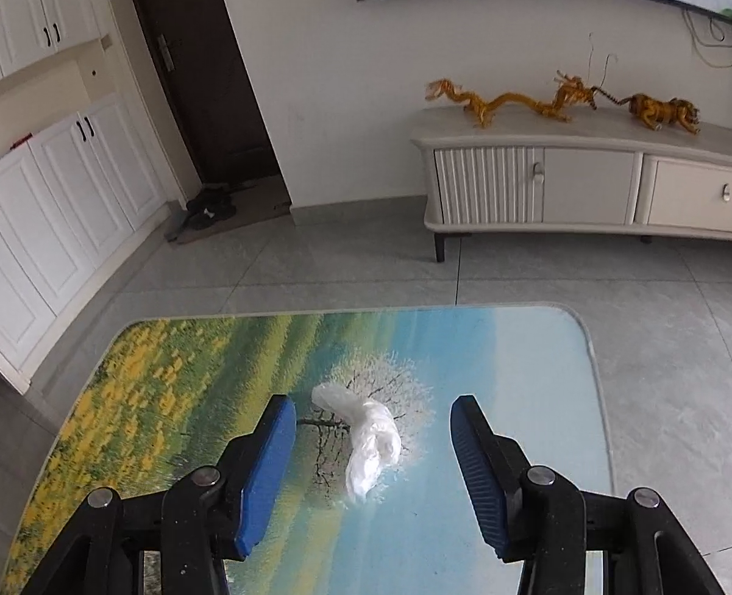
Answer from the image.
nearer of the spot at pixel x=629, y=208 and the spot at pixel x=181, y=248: The spot at pixel x=629, y=208
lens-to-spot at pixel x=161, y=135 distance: 188 cm
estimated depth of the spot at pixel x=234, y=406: 32 cm
